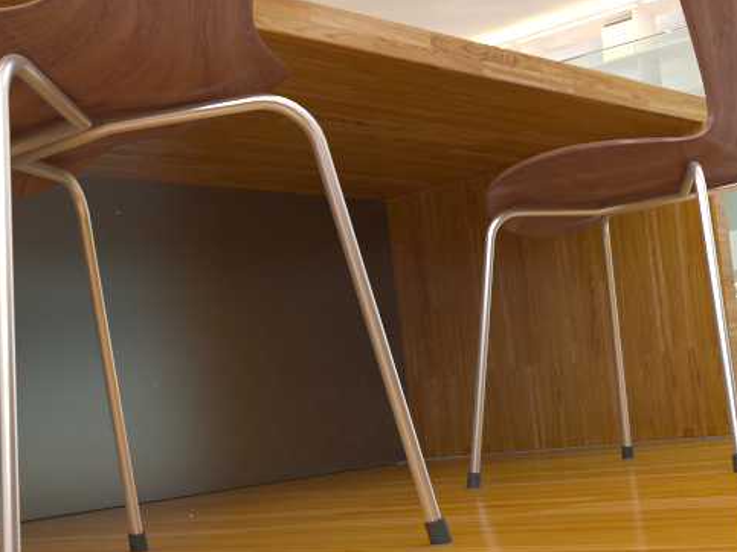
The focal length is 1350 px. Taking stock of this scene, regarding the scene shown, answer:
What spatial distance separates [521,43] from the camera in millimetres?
10044

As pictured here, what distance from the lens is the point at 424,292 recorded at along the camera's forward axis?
285cm

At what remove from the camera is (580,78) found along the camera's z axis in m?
2.14

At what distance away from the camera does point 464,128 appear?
2265 millimetres

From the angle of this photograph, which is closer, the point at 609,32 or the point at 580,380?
the point at 580,380

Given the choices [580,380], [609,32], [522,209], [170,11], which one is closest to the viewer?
[170,11]

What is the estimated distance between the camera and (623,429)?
203cm

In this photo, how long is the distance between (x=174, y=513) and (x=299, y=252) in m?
0.90

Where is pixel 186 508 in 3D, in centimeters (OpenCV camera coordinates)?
(-27, 34, 195)

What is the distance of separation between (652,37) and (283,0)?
1.23 m

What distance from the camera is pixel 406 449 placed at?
3.47ft

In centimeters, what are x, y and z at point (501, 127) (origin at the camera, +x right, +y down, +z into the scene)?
(22, -24, 229)

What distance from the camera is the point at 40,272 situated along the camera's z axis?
7.13ft

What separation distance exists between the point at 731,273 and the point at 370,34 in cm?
102

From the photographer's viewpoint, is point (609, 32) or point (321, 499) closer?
point (321, 499)

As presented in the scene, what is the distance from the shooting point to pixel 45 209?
2201mm

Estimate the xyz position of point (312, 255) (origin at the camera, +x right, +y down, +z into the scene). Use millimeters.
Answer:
(-113, -40, 2698)

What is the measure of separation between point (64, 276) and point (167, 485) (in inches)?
15.9

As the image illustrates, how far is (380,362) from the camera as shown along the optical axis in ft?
3.48

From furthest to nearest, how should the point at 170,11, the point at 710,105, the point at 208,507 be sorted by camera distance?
the point at 208,507 → the point at 710,105 → the point at 170,11

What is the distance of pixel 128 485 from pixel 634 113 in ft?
4.34

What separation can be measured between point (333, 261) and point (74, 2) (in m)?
1.86

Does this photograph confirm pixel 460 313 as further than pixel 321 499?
Yes
